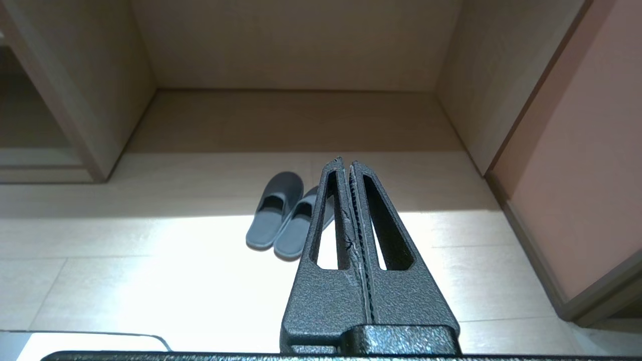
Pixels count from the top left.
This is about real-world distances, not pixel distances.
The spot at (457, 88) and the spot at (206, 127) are 927 mm apart.
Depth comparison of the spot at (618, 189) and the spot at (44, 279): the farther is the spot at (44, 279).
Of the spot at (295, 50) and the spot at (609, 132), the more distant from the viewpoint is the spot at (295, 50).
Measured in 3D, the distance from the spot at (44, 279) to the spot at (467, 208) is 1110 mm.
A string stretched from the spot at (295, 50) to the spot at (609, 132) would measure 989 mm.
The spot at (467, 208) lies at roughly 959 mm from the camera.
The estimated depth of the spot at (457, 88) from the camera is 1191 mm.
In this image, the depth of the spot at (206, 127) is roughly 1157 mm.
